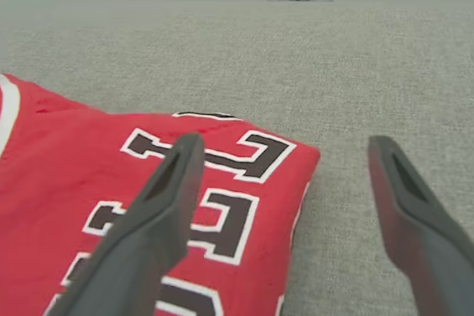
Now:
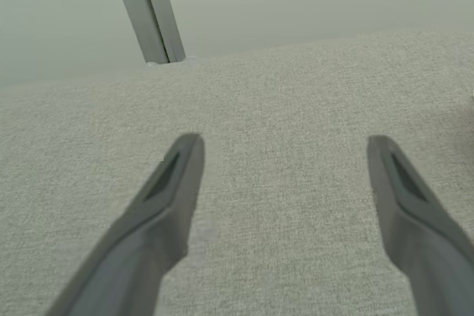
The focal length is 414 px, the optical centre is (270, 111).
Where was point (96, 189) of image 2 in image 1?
hidden
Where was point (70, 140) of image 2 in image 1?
[212, 89]
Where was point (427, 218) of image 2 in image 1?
on the gripper
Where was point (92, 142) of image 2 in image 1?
[242, 98]
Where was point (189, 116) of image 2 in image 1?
[370, 86]
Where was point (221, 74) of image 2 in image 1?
[406, 30]
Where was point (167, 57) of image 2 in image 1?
out of view
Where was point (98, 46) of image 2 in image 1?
out of view
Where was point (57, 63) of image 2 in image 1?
out of view
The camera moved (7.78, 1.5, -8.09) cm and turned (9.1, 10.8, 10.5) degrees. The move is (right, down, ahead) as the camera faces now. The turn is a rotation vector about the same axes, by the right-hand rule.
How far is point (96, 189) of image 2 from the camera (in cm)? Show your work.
Match in image 1: hidden, so can't triangulate
Estimated depth ≈ 27.3 cm
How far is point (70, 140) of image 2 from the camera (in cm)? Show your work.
Match in image 1: (212, 89)
Lens distortion: small
Without the rotation = (212, 89) rotated by (-9.1, -10.8, -10.5) degrees = (132, 174)
Shift in x = 132 - 70 = 62 px
Pixels from centre = 132 - 270 = -138 px
Depth = (focal length · move right - pixels from centre · move ahead) / shift = (414 · 7.78 - (-138) · (-8.09)) / 62 = (3220.92 - 1116.42) / 62 = 2104.5 / 62 = 33.9 cm
